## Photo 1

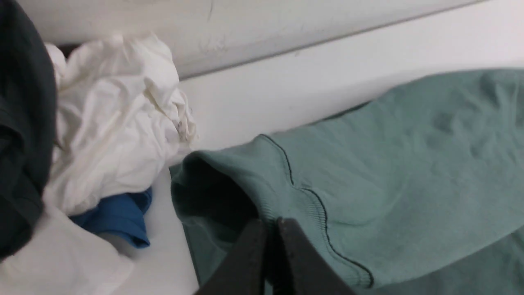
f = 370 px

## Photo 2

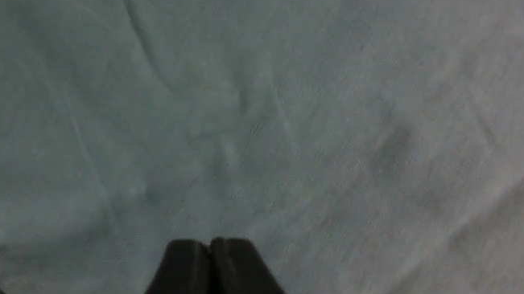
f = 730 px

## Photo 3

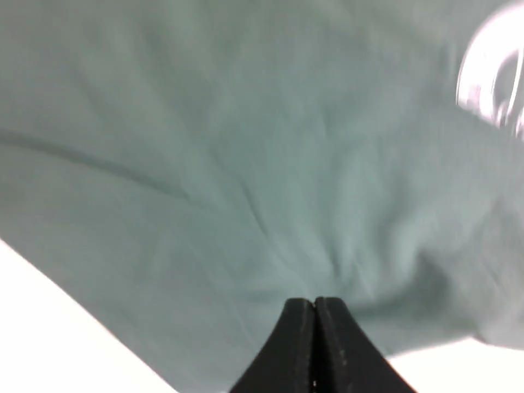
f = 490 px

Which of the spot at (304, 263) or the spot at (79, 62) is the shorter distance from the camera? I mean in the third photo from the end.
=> The spot at (304, 263)
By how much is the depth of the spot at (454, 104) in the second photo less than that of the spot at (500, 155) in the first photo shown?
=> 14.3 centimeters
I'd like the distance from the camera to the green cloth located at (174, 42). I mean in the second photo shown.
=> About 23.0 centimeters
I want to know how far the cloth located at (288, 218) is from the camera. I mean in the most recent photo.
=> About 24.3 centimeters
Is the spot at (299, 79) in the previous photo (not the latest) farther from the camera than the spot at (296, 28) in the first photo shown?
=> No
